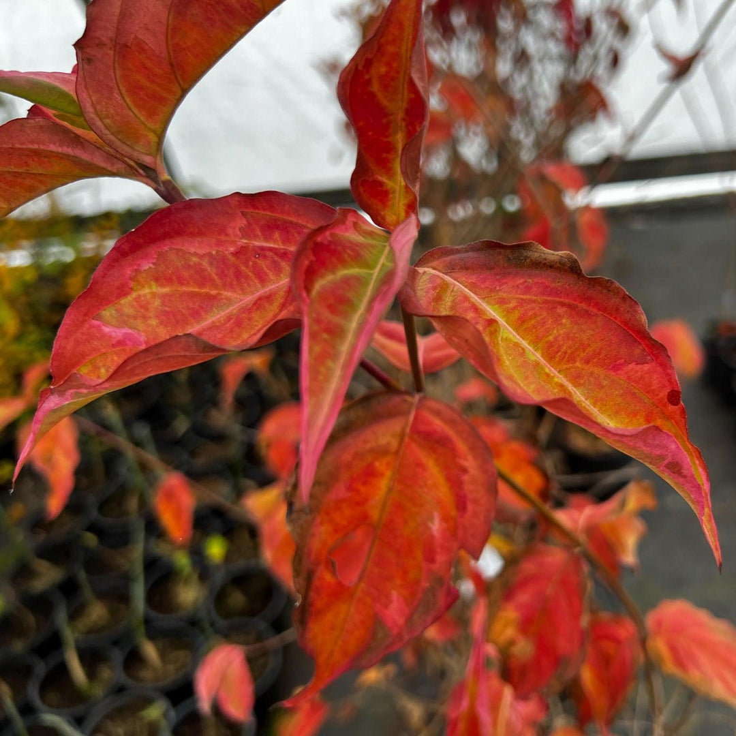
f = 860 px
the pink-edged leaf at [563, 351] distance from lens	17.2 cm
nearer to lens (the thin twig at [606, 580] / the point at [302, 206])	the point at [302, 206]
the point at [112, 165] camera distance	18.0 cm
